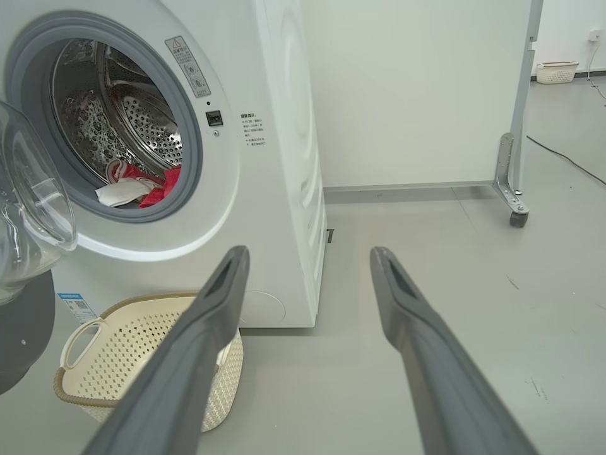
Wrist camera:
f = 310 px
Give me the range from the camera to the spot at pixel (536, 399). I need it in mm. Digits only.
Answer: 481
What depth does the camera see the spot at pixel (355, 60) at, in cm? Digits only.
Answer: 88
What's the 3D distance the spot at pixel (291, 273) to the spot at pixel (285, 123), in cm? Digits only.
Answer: 26
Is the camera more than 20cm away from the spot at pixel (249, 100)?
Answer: yes
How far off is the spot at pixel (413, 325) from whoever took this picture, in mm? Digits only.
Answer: 83
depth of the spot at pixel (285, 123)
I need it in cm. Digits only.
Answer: 47
